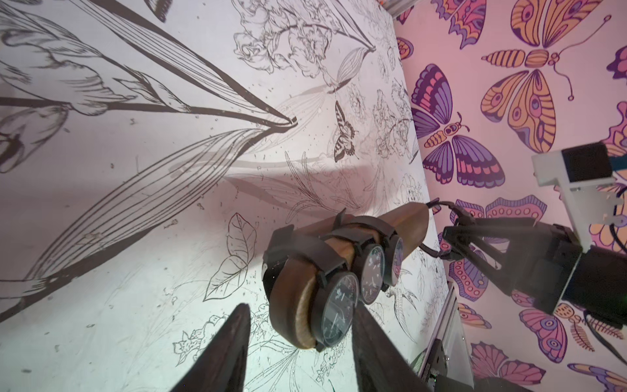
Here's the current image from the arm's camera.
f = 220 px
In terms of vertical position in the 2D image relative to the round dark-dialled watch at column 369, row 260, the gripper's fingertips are further down.
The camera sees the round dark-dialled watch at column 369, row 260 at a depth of 151 mm.
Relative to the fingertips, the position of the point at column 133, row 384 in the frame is lower.
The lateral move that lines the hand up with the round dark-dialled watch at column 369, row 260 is 45 mm right.
